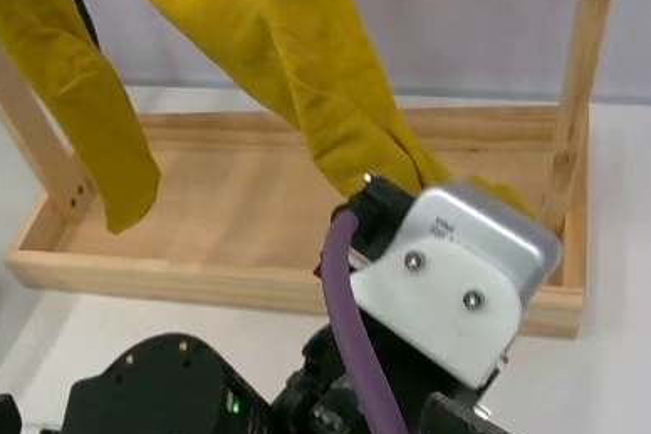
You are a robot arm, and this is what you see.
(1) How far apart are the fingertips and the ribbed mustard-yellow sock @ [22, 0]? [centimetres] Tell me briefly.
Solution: The gap between the jaw tips and the ribbed mustard-yellow sock @ [22, 0] is about 36 cm.
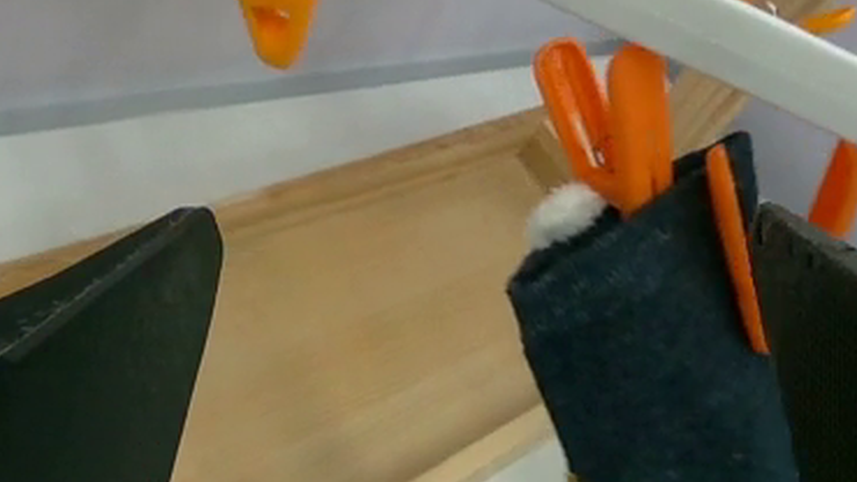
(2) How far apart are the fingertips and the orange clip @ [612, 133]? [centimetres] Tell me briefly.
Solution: The gap between the jaw tips and the orange clip @ [612, 133] is about 7 cm.
